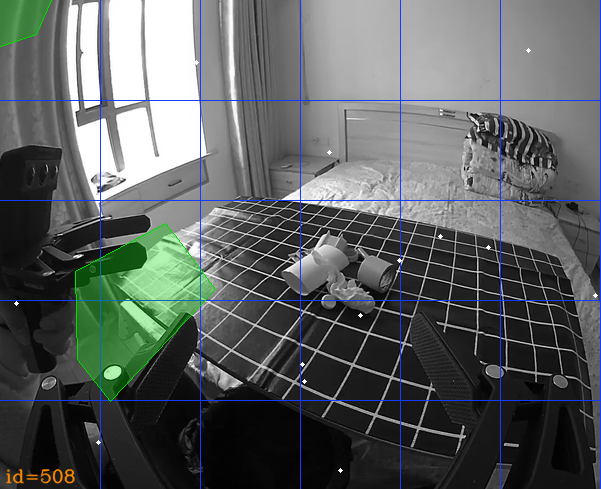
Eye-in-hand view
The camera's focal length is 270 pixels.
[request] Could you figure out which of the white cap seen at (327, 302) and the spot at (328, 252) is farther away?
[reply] The spot at (328, 252).
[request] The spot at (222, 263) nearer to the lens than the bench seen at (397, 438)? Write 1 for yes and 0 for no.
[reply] 0
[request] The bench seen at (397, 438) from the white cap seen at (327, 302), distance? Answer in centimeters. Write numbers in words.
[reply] Twenty centimetres.
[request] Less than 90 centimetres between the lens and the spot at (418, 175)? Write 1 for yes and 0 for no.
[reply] 0
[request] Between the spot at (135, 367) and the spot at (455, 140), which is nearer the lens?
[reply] The spot at (135, 367).
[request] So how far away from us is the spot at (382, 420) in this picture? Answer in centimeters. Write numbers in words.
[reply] Twenty-one centimetres.
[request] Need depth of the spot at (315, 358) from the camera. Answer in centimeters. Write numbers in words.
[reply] Twenty-nine centimetres.
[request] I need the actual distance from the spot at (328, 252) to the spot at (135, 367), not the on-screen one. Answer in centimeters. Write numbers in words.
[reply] Thirty-seven centimetres.
